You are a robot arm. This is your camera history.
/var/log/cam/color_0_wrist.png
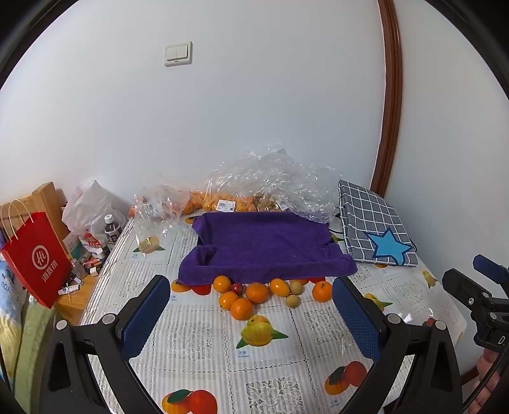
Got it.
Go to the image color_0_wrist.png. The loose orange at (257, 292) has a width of 4.4 cm.
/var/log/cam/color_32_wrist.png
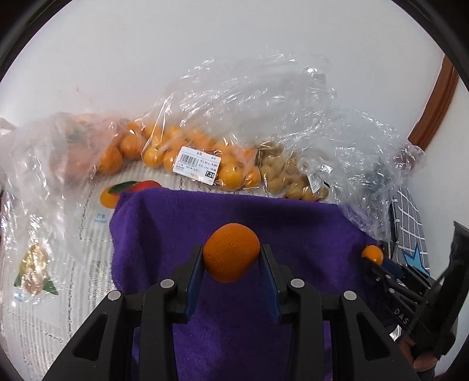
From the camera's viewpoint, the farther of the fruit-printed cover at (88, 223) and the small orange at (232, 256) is the fruit-printed cover.
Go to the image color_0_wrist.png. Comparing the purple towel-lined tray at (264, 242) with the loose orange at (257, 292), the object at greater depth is the purple towel-lined tray.
